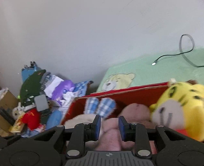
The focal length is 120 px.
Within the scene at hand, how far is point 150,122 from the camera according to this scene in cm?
18.2

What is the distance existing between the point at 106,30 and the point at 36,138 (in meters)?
0.566

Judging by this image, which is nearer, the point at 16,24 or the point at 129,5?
the point at 129,5

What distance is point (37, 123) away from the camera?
1.788ft

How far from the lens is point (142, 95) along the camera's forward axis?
0.236 m

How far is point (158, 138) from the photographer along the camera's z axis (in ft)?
0.239

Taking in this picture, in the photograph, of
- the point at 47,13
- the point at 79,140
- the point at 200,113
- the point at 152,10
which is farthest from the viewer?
the point at 47,13

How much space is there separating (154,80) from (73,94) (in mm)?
403

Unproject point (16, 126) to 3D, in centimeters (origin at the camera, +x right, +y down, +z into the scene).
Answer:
(-59.0, 28.2, 62.7)

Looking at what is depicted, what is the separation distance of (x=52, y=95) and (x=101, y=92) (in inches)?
16.04

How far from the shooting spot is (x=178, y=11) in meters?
0.373

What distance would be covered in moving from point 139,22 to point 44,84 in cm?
59.3

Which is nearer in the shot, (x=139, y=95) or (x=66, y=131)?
(x=66, y=131)

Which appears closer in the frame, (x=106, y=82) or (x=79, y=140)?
(x=79, y=140)

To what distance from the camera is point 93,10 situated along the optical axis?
1.630 ft

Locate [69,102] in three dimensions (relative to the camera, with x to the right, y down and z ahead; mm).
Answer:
(-164, 97, 585)

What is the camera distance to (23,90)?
0.628 m

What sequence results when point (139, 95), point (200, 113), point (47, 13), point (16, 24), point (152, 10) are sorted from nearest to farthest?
point (200, 113)
point (139, 95)
point (152, 10)
point (47, 13)
point (16, 24)

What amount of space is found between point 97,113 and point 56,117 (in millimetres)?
341

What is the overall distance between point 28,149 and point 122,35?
573mm

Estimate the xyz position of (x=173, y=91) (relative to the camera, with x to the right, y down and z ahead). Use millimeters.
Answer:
(108, 12, 161)

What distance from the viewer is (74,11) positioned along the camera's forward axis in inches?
20.45

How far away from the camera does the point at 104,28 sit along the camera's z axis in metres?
0.544
